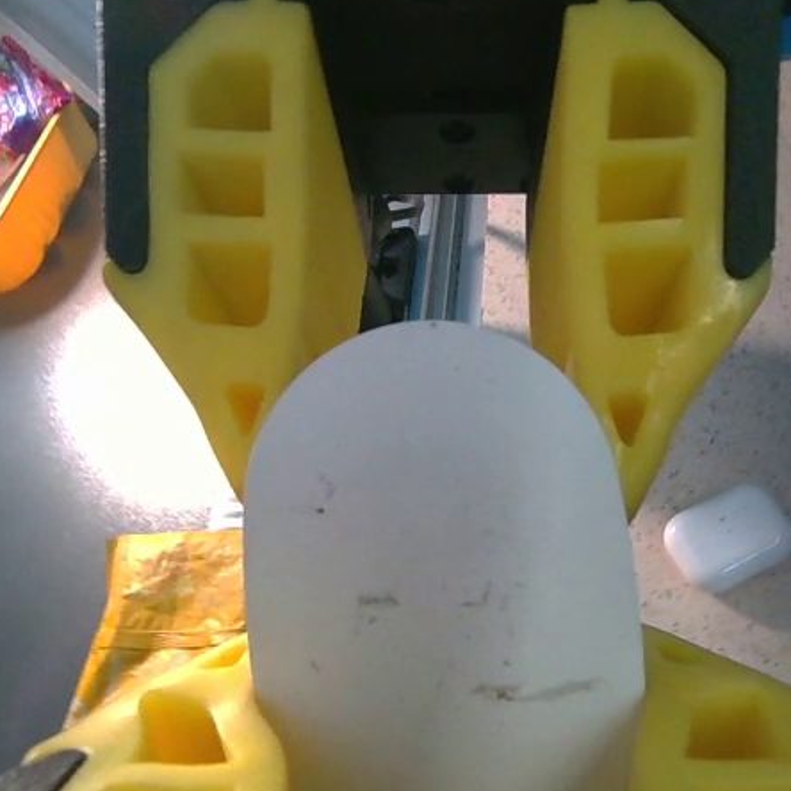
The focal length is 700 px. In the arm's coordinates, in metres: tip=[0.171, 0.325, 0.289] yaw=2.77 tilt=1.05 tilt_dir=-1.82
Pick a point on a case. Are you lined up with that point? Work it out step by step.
Case: pixel (439, 547)
Going straight down, the gripper lands at: (460, 670)
Gap right in the image ≈ 0.005 m, after correcting for the viewing angle (in raw pixels, the point is left of the landing spot)
Gap up in the image ≈ 0.004 m
Image right, in the arm's axes = (cos(yaw), sin(yaw)) = (cos(2.77), sin(2.77)) = (-0.932, 0.363)
Image up, in the arm's axes = (-sin(yaw), cos(yaw)) = (-0.363, -0.932)
Move = gap right · image right + gap up · image up = 0.005 · (-0.932, 0.363) + 0.004 · (-0.363, -0.932) = (-0.006, -0.002) m
New position = tip + move = (0.171, 0.325) + (-0.006, -0.002) = (0.165, 0.323) m
Distance to move = √((-0.006)² + (-0.002)²) = 0.006 m
Lined up (within 0.02 m)? 0.006 < 0.02, so yes
